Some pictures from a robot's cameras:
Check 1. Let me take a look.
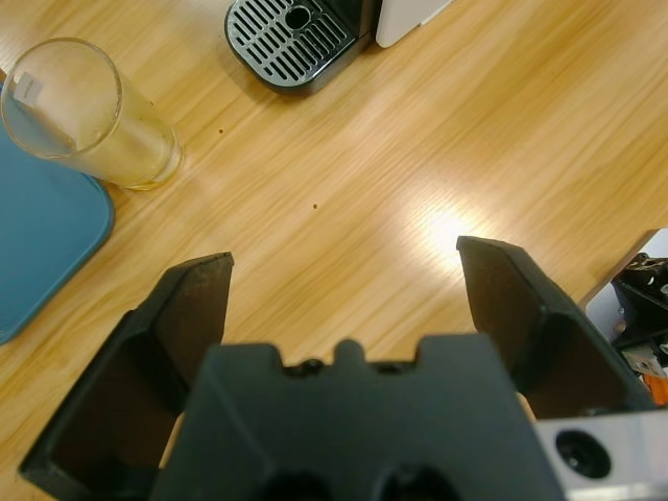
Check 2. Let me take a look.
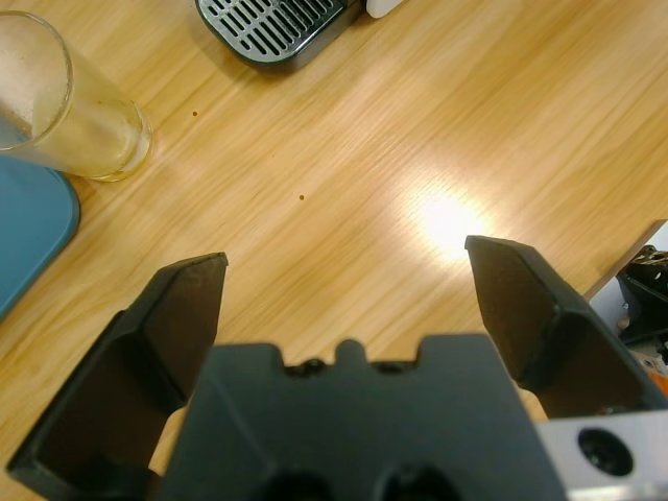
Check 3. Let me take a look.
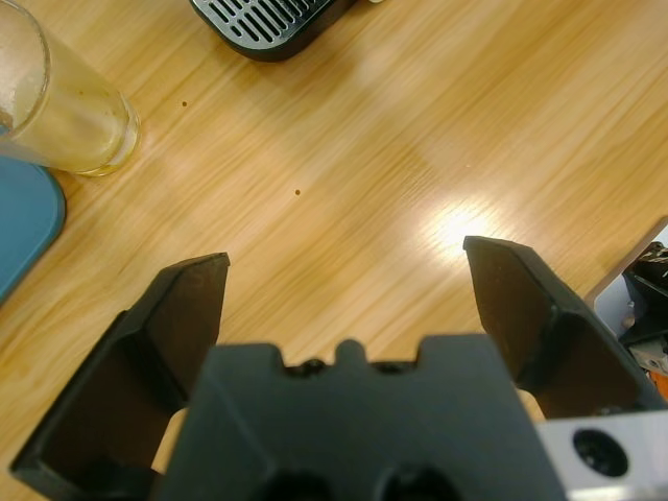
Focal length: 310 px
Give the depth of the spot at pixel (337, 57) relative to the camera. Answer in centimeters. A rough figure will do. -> 22
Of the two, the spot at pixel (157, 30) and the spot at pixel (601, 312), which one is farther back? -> spot at pixel (601, 312)
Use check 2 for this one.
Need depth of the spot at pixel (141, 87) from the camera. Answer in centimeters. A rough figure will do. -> 22
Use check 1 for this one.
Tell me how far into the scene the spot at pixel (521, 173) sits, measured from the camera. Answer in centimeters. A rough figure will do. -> 27
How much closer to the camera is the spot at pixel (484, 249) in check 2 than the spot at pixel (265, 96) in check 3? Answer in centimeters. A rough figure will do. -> 11
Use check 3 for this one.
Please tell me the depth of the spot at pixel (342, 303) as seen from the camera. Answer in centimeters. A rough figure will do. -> 24
